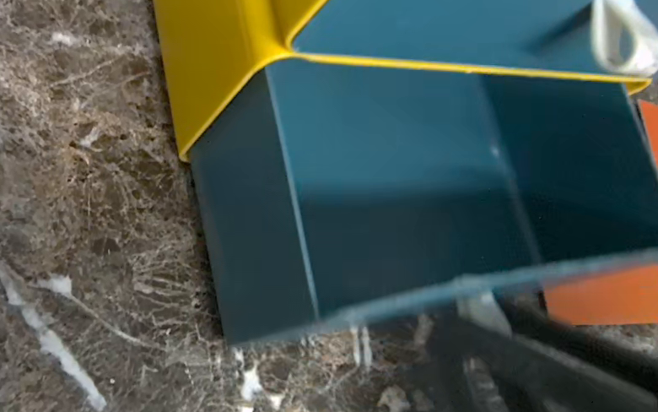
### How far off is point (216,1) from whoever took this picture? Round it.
around 7 in

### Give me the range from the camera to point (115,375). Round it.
around 7 in

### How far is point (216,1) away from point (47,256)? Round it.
around 4 in

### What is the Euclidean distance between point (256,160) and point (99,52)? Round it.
around 4 in

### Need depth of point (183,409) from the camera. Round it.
around 8 in

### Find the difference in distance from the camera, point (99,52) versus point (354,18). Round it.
around 2 in

